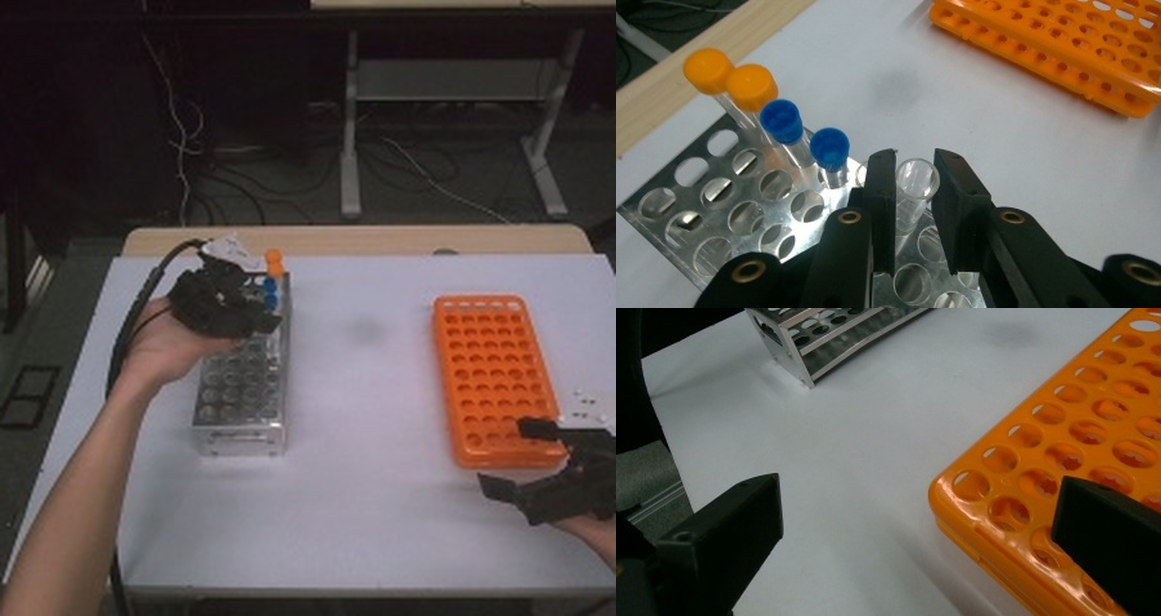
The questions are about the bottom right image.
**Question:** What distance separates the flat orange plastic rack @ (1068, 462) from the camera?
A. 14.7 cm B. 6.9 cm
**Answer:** A

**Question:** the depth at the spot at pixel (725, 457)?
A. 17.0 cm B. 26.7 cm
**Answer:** B

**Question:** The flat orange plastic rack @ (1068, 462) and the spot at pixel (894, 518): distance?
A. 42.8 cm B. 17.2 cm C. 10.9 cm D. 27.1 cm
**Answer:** C

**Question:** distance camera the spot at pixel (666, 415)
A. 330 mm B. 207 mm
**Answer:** A

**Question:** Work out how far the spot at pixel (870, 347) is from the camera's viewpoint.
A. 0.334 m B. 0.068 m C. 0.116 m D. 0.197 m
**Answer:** A

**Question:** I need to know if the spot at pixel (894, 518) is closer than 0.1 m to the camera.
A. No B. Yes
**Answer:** A

